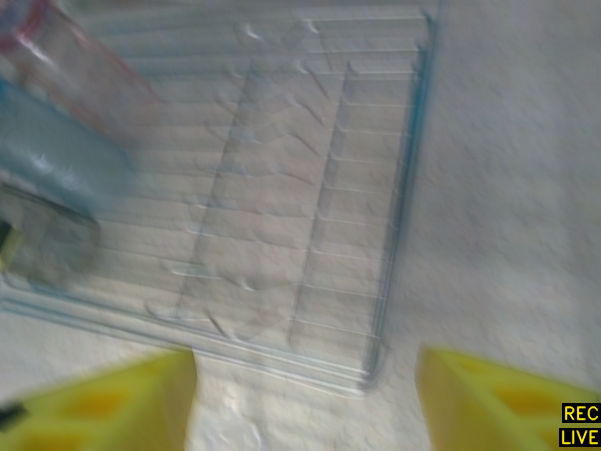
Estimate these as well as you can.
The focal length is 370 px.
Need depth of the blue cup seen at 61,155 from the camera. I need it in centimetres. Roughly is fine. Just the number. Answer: 33
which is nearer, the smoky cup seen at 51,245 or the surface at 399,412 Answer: surface at 399,412
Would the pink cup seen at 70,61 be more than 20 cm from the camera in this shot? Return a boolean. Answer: True
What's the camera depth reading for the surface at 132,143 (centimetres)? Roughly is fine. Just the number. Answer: 45
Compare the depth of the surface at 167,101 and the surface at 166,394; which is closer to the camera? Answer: surface at 166,394
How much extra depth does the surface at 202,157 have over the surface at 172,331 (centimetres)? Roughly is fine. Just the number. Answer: 6
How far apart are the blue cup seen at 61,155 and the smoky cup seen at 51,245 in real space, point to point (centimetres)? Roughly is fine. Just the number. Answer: 9
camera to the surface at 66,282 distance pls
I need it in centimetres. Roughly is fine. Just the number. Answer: 39
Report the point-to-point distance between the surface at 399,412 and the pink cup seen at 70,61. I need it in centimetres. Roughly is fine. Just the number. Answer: 42
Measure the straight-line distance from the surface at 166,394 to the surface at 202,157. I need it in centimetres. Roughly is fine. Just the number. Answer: 37
